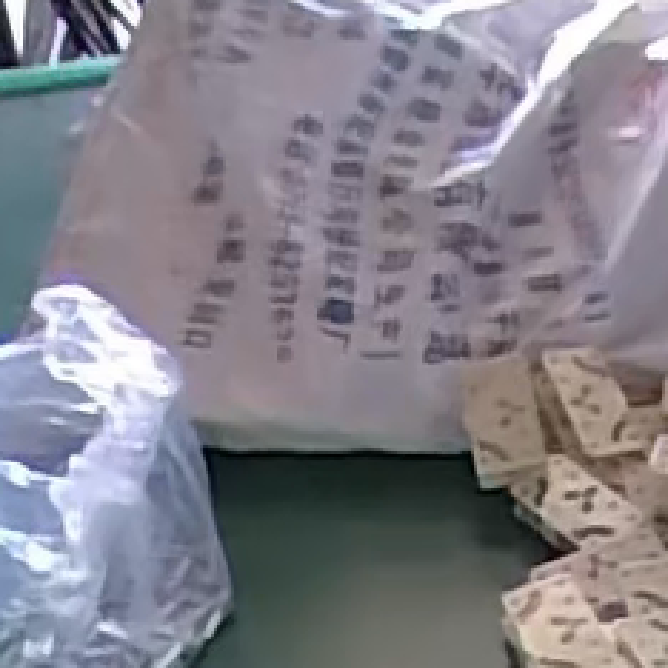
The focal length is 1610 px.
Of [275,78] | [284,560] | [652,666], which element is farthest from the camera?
[275,78]

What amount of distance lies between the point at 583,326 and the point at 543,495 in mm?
129

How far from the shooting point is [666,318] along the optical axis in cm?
101.7

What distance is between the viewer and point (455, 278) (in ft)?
3.423

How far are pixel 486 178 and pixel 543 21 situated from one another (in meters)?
0.265

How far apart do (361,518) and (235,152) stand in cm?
28.9

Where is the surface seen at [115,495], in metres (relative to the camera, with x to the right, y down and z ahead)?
(-0.110, 0.082, 0.830)

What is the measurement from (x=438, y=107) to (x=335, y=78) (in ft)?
0.262

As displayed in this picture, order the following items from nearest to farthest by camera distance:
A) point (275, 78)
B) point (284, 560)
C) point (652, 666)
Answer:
point (652, 666) → point (284, 560) → point (275, 78)

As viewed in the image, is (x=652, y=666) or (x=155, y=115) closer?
(x=652, y=666)

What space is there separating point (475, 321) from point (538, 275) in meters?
0.059

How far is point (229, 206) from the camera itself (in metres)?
1.125

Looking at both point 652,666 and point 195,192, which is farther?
point 195,192

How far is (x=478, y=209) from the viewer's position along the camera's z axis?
3.489ft

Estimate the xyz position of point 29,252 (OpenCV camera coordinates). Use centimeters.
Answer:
(-27.2, -7.3, 149.0)

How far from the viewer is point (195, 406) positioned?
1.036m

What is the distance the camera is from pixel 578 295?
3.351 ft

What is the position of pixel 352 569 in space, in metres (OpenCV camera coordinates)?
(0.011, 0.144, 0.988)

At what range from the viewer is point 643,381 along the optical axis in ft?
3.261

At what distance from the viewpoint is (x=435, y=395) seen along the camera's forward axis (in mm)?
1007

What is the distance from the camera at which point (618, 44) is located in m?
1.211

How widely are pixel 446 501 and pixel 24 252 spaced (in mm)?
628
